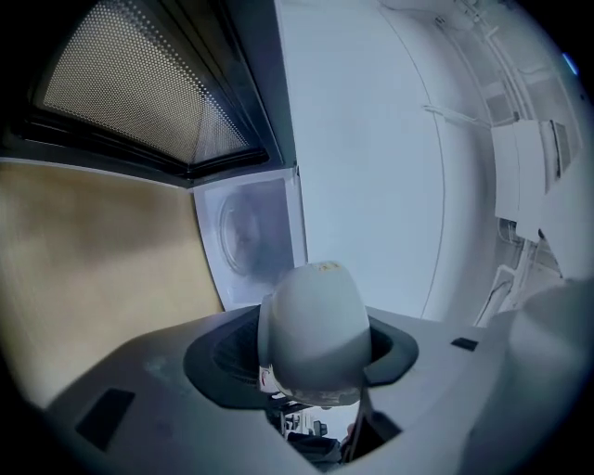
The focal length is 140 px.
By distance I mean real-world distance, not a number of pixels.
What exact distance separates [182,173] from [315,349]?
0.912ft

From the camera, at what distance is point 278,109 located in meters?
0.09

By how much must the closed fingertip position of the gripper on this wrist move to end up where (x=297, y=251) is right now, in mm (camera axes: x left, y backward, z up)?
(11, -162, 22)

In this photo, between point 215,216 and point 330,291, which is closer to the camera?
point 330,291

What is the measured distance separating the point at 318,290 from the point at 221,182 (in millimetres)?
254

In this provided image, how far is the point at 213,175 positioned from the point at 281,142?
13.6 centimetres

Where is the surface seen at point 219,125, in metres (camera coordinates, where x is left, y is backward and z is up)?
(0.080, -0.108, 0.111)

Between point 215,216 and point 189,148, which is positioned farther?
point 215,216

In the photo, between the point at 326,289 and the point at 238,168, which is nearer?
the point at 326,289

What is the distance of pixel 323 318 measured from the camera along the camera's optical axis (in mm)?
77

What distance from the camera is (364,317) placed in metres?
0.08

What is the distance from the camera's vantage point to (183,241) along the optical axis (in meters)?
0.23

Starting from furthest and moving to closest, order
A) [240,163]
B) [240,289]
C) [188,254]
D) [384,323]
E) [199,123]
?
1. [240,289]
2. [188,254]
3. [240,163]
4. [199,123]
5. [384,323]

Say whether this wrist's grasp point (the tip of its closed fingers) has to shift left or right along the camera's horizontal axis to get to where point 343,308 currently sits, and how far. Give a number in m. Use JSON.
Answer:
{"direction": "right", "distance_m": 0.020}

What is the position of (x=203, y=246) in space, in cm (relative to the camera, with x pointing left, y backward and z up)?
(22.5, -29.3, -2.4)

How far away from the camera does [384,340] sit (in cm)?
6.3

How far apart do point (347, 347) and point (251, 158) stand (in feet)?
0.78

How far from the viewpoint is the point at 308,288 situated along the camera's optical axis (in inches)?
3.52

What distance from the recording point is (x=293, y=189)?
24.5 centimetres

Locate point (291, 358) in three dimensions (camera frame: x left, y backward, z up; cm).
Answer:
(0.5, -7.2, -7.8)

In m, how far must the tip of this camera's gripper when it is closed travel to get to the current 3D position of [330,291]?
0.03

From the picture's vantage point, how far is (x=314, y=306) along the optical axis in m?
0.08

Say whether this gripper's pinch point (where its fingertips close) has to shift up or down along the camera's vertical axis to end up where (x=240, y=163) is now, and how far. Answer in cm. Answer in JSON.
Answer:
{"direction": "up", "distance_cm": 16.3}

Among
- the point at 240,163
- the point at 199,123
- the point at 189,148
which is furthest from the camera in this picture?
the point at 240,163

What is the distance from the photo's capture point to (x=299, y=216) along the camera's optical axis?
0.26 meters

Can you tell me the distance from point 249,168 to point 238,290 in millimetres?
299
